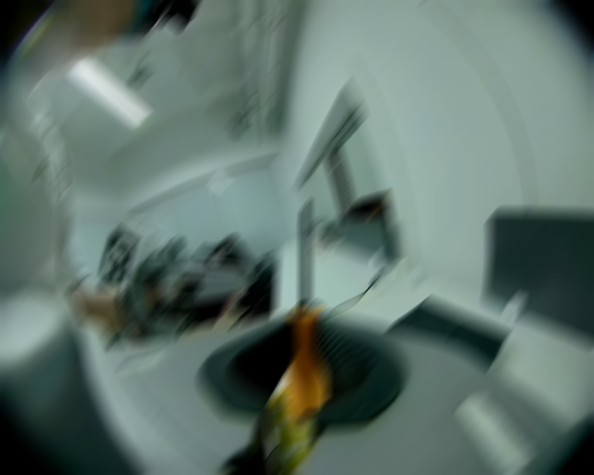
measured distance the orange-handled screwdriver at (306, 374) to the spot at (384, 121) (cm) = 86
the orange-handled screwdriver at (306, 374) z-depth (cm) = 9
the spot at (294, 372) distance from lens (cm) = 10
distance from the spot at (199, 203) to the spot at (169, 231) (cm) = 85
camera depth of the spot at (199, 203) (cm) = 255
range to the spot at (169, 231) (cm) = 249
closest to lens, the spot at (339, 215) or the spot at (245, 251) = spot at (339, 215)
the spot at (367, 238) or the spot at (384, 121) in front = spot at (384, 121)
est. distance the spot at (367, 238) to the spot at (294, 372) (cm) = 84
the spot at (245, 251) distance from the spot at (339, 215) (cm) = 186
